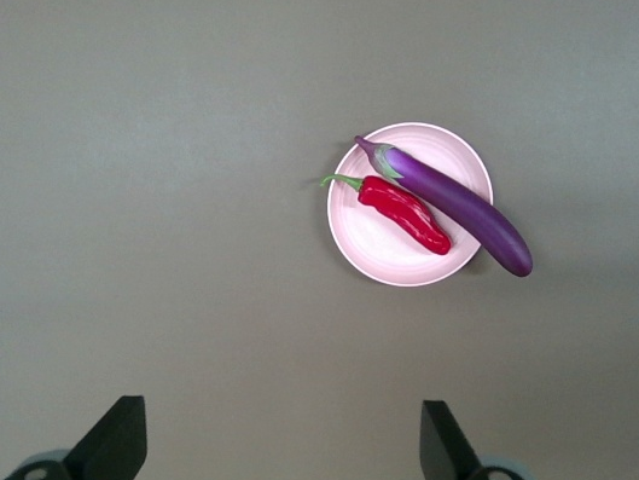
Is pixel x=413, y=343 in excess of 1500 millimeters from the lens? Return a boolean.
False

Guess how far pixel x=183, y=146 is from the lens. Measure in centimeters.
59.6 centimeters, roughly.

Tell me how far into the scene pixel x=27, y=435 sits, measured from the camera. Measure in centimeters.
I'd estimate 66.9 centimeters.

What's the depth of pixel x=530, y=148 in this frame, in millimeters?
It's about 577 millimeters away.

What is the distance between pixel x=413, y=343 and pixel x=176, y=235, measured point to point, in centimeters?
Just about 34.5 centimeters.

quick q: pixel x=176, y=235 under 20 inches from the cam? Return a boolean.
False

